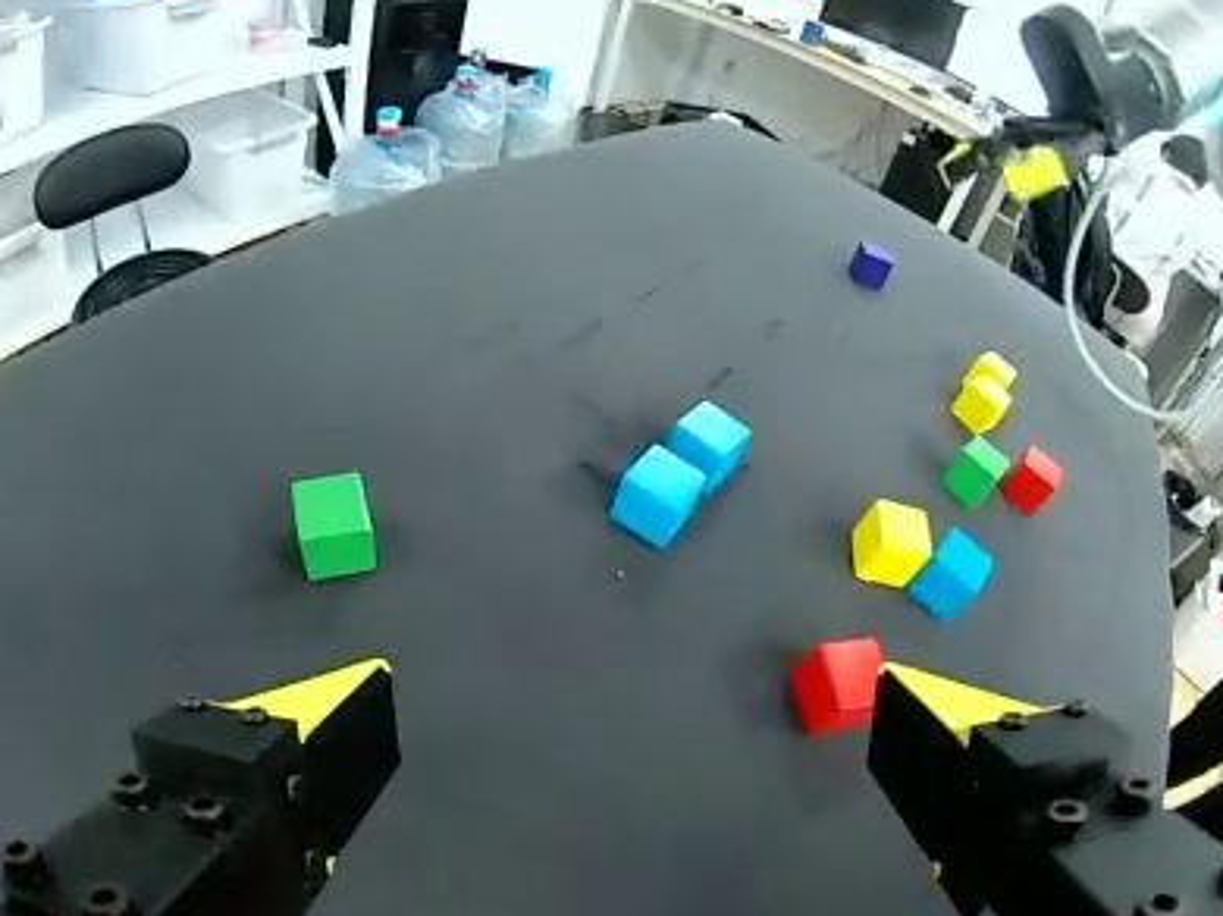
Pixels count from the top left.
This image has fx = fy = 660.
Query: If every pixel's x were replaced by width minus x, which side would the red cube at x=835, y=682 land on, right or left?
Result: left
Query: Which way does the yellow cube at x=892, y=541 travel if it's shoved inward, toward the photo's middle, right or left?
Result: left
Query: Turning the picture a quarter turn clockwise, is the green cube at x=333, y=519 then below or above the red cube at x=835, y=682?
Result: above
Query: If the green cube at x=333, y=519 were shoved to the left across the picture, would it head toward the middle or the edge?
Result: the edge
Query: Which way does the yellow cube at x=892, y=541 travel if it's shoved outward, away from the photo's middle, right or left?
Result: right
Query: If a printer prints this photo starting from its top edge, which of the red cube at x=835, y=682 or the yellow cube at x=892, y=541 gets printed first?
Result: the yellow cube
